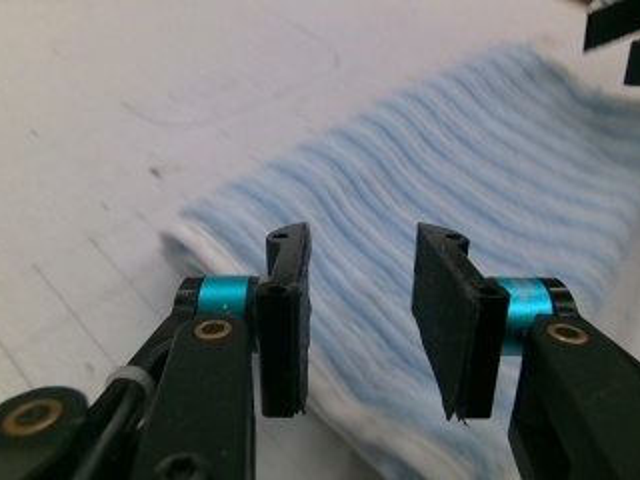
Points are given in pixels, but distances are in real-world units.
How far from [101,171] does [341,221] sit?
10.3cm

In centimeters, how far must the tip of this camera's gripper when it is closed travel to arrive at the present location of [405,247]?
7.1

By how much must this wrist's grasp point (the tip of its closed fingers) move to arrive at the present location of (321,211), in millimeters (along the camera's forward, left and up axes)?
(66, 9, 19)

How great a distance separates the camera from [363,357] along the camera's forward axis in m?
0.136

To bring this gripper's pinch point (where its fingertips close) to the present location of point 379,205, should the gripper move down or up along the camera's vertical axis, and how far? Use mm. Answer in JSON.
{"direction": "up", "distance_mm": 23}

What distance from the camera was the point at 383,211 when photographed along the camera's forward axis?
0.626ft

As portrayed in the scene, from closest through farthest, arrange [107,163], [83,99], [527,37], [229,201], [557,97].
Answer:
[229,201]
[107,163]
[83,99]
[557,97]
[527,37]

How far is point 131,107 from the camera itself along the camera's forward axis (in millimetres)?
214

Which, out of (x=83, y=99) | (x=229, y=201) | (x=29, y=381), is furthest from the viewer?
(x=83, y=99)

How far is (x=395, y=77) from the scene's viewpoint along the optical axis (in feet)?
0.933

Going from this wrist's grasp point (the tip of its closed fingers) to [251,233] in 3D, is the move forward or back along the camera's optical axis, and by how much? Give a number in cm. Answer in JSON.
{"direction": "forward", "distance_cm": 4.6}

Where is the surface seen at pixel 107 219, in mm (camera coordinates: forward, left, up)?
(166, 82, 8)

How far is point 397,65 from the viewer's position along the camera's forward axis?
297mm

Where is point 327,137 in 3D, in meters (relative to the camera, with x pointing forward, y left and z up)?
(0.207, -0.003, 0.049)

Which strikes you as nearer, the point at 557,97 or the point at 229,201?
the point at 229,201

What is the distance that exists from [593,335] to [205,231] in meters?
0.116

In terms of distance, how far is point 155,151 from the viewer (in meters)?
0.196

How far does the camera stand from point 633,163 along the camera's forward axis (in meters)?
0.255

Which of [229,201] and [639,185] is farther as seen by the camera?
[639,185]

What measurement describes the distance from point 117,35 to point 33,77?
6.1 centimetres

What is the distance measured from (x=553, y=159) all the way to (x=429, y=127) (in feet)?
0.247

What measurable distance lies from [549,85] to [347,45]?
138 mm

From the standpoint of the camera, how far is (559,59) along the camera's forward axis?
1.183ft

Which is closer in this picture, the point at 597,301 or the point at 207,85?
the point at 597,301

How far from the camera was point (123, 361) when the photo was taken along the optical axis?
132 mm

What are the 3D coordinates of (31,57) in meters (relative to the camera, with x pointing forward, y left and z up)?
(0.226, 0.152, 0.096)
